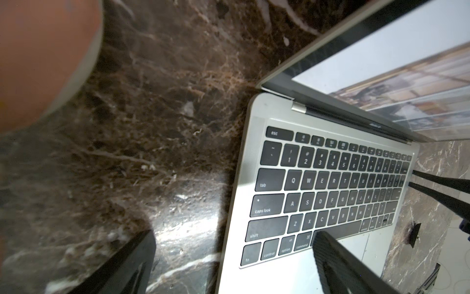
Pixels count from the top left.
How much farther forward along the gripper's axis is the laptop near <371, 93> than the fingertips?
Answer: 1.6 inches
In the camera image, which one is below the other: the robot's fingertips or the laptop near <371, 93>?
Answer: the robot's fingertips
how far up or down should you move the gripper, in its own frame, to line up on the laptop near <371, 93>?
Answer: up by 2.8 inches
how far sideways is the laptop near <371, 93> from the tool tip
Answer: right by 3.3 inches
